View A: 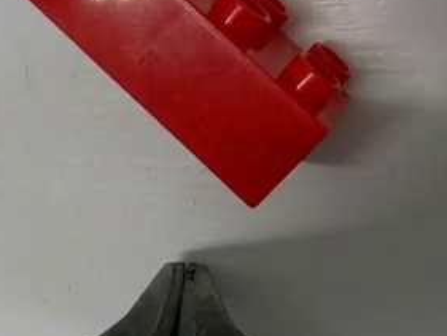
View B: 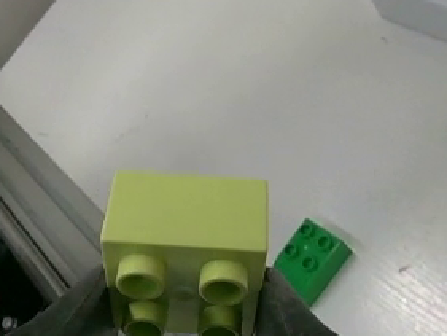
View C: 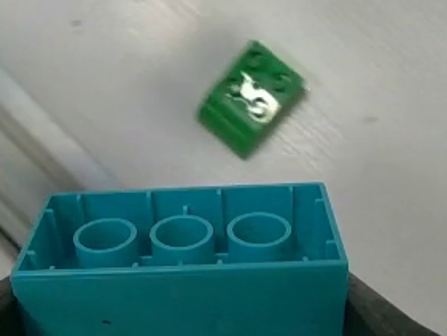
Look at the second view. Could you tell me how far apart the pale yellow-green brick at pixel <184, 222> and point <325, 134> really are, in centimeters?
Approx. 34.4 cm
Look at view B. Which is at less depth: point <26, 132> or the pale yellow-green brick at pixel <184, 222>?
The pale yellow-green brick at pixel <184, 222>
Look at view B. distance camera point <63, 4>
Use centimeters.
Approx. 74.4 cm
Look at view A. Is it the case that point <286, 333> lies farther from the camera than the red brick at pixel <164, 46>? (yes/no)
Yes
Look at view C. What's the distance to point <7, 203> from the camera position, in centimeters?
Approx. 34.2 cm
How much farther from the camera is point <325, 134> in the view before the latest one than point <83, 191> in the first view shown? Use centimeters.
30.1 cm
